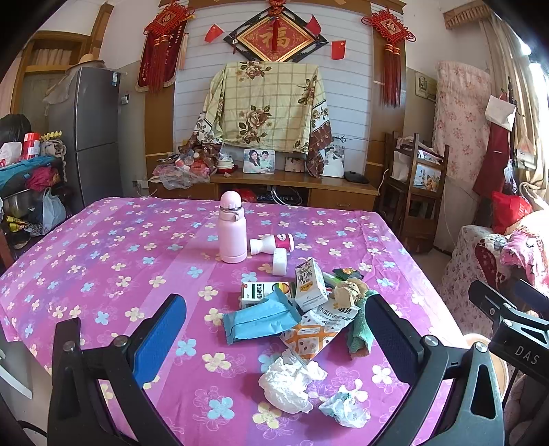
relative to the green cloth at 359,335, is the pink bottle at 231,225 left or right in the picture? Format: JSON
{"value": "left"}
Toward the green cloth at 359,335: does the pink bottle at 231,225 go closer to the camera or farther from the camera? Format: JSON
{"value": "closer"}
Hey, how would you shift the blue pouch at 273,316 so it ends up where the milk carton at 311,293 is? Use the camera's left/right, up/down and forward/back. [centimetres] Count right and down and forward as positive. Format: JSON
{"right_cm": 6.4, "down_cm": -3.1, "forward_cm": 2.5}
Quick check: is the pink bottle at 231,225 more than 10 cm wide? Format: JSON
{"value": false}
